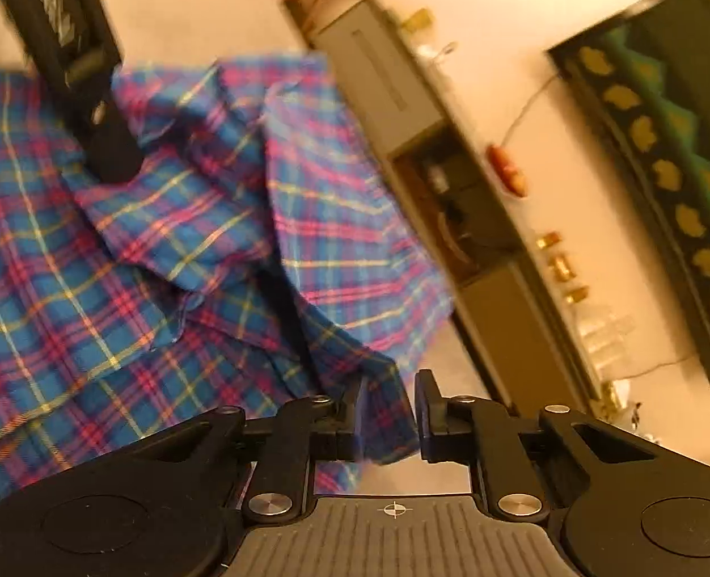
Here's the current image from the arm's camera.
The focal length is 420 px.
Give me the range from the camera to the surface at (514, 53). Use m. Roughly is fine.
1.5 m
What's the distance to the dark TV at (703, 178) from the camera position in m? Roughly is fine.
1.1 m
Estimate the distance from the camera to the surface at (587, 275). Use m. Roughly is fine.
1.5 m
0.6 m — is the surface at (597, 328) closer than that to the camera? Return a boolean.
false
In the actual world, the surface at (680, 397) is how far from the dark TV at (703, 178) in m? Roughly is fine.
0.9 m
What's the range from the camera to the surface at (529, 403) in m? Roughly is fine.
1.3 m
